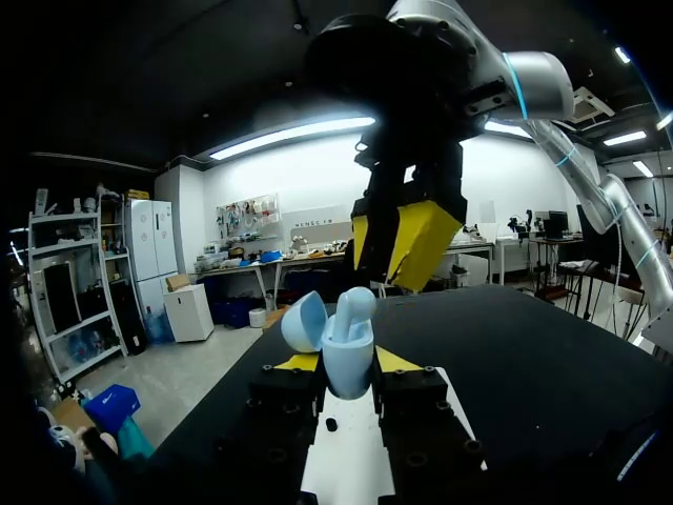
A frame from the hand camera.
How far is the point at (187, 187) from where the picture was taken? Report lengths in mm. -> About 2736 mm.
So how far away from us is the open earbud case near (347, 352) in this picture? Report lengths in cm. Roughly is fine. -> About 9 cm.
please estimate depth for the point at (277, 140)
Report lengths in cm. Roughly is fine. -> About 264 cm.
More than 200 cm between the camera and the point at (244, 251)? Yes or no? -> Yes.
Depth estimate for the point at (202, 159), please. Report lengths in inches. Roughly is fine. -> About 112 in.
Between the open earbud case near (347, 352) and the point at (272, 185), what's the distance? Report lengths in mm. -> About 3422 mm.
